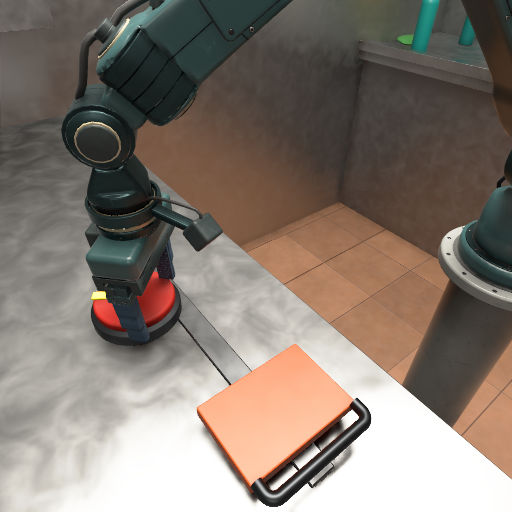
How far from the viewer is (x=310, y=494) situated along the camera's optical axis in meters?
0.35

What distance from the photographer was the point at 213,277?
56.6cm

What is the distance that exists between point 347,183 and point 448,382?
177.1cm

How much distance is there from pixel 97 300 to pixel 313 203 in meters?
1.88

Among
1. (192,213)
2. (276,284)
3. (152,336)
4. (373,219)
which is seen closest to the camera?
(152,336)

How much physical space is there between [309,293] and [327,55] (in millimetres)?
1072

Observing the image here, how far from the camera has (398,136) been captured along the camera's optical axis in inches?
74.97

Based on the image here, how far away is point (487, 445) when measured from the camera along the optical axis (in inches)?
49.66

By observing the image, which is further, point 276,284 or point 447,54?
point 447,54

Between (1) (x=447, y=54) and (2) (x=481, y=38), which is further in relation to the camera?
(1) (x=447, y=54)

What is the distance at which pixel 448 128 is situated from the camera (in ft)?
5.56

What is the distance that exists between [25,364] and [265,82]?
1466 mm

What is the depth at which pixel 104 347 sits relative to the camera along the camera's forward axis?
0.47m

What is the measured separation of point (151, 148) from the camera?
1.45 meters

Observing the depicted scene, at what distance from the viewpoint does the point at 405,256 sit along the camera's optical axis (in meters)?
2.01

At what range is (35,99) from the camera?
3.740 ft

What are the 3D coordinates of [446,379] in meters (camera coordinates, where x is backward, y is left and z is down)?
(-0.655, -0.321, 0.208)

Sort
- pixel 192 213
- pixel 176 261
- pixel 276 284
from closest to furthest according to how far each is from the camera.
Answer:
pixel 276 284, pixel 176 261, pixel 192 213

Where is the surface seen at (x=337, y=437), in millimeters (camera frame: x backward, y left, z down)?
(-350, -73, 163)

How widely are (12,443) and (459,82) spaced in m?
1.79

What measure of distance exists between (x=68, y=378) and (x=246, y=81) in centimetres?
140.2

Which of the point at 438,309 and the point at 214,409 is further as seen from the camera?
the point at 438,309

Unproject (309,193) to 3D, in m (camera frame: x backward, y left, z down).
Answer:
(-2.179, -0.300, -0.350)
